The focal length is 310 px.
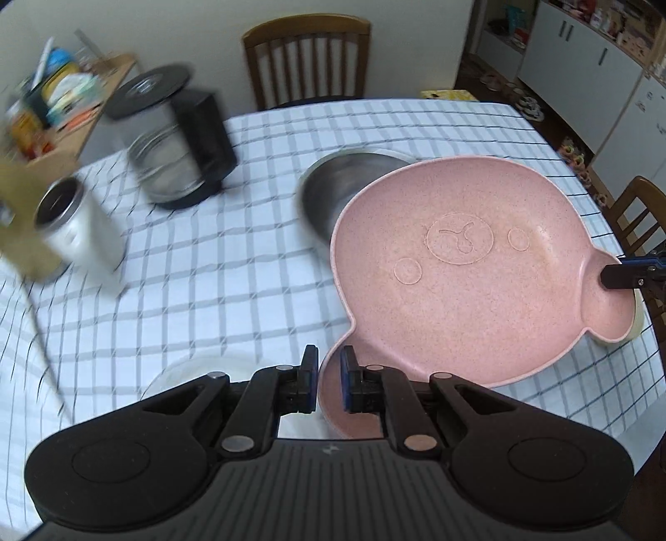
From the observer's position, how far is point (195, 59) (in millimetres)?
822

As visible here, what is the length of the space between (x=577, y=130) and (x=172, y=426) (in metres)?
2.498

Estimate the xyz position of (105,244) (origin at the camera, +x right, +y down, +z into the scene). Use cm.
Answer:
(-28.0, -4.2, 31.6)

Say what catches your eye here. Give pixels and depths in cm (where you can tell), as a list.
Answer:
- steel cup (71,225): 25.7 cm
- pink bear-faced plate (458,275): 18.8 cm
- glass kettle (175,142)
- cream bowl (637,323)

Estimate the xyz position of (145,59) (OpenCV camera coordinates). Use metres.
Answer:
(-0.645, -0.762, 0.746)

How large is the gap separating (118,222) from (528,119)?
2.536 meters

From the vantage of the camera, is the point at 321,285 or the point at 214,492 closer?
the point at 214,492

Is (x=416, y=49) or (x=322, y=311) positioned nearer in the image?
(x=322, y=311)

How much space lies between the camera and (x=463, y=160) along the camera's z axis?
0.633 feet

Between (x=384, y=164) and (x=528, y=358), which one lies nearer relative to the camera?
(x=528, y=358)

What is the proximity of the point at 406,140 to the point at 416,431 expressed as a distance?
49.9 centimetres

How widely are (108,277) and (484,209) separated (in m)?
0.393

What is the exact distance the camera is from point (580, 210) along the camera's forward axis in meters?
0.419

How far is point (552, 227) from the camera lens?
0.617ft

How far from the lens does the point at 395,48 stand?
0.951 meters

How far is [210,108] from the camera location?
27.4cm

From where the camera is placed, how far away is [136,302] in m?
0.341

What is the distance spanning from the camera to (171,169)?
0.354 meters
